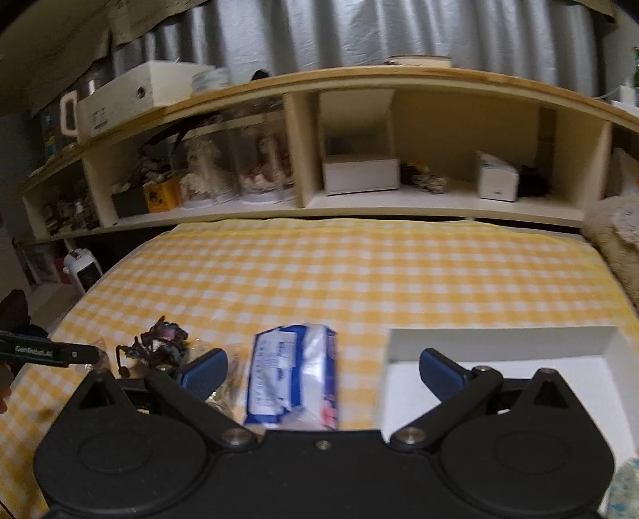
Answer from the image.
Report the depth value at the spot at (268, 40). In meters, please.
About 0.666 m from the camera.
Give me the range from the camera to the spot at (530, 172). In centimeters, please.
Somewhere near 62.0 cm.
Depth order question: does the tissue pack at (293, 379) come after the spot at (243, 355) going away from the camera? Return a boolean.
False
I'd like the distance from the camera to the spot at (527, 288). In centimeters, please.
37.9 cm or so.
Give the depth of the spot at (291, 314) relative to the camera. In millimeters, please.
That's 398 mm.
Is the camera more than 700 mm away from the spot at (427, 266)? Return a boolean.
False
